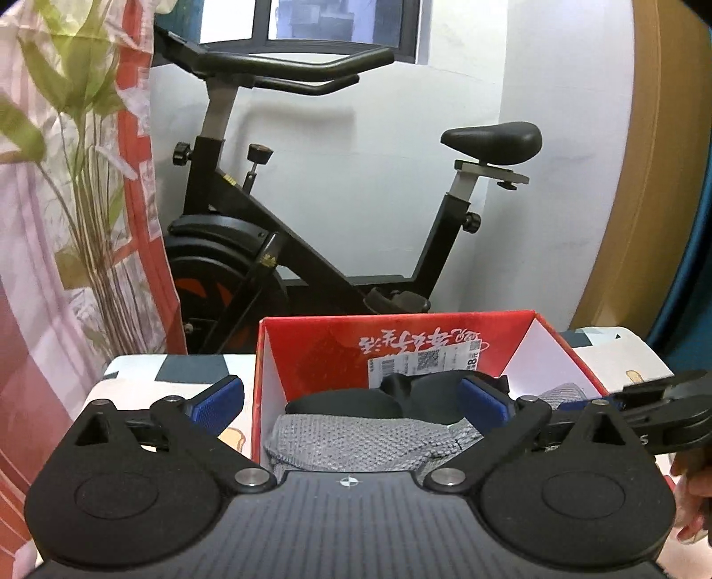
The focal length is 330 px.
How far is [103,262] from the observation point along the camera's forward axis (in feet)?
1.160

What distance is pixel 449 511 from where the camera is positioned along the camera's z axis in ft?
0.160

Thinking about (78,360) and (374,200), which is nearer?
(78,360)

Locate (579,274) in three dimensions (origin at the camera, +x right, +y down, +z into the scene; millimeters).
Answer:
(488, -54, 588)

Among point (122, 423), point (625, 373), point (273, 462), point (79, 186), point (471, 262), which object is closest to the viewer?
point (122, 423)

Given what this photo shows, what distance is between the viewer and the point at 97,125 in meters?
0.293

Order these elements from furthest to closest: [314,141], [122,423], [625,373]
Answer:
[314,141] → [625,373] → [122,423]

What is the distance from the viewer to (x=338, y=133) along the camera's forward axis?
908mm

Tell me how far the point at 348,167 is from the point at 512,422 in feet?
3.233

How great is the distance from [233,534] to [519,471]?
56mm

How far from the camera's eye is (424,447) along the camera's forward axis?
0.208 meters

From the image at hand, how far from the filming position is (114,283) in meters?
0.382

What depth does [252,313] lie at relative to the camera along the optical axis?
76.8cm

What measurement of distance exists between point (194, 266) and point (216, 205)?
0.466 feet

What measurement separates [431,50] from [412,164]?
395mm

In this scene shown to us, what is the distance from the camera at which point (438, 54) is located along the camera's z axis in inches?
31.87

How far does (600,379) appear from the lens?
396mm

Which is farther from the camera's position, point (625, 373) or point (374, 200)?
point (374, 200)

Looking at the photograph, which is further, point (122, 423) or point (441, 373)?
point (441, 373)

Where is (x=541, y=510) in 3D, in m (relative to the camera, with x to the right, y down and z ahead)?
(0.035, 0.038, 0.044)

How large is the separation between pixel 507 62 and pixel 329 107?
1.992 feet

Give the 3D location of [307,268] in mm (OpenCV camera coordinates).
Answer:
(-111, -79, 857)

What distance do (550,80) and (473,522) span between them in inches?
37.80
